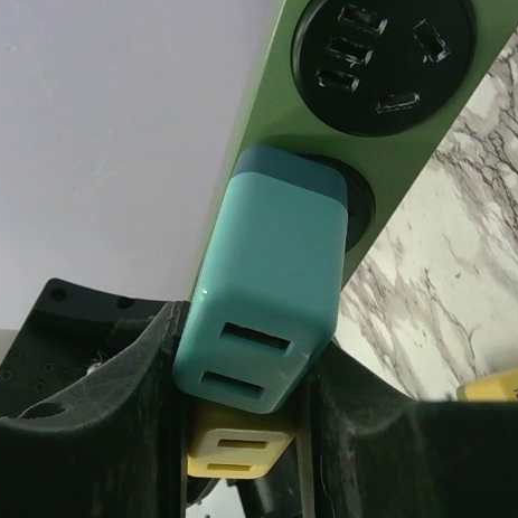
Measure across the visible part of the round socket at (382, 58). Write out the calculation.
True size ≈ 3.2 cm
Endpoints: (292, 58), (470, 58)
Apparent size = 470 − 292 = 178 px
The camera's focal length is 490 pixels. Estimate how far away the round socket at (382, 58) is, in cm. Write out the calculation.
Depth = focal length × true size / apparent size = 490 × 3.2 / 178 = 8.8 cm
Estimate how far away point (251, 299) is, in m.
0.09
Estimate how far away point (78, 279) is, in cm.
60.4
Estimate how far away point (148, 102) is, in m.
0.49
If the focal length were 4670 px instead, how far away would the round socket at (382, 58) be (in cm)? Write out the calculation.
Depth = focal length × true size / apparent size = 4670 × 3.2 / 178 = 84.0 cm
